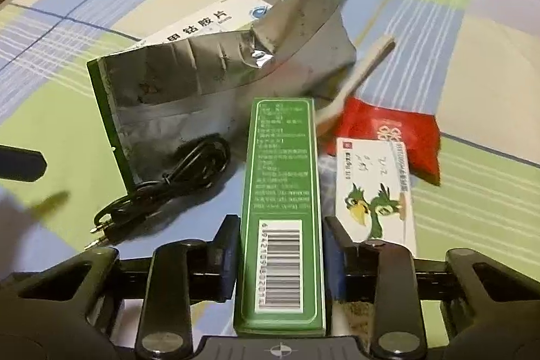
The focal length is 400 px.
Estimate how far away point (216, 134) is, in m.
0.216
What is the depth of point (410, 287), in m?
0.072
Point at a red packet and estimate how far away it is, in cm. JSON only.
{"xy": [395, 133], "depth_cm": 22.3}
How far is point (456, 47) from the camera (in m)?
0.305
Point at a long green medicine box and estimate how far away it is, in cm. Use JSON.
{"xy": [281, 187], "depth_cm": 12.9}
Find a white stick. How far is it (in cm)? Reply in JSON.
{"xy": [363, 74], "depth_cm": 28.3}
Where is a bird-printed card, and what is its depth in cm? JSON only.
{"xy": [376, 193], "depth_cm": 19.2}
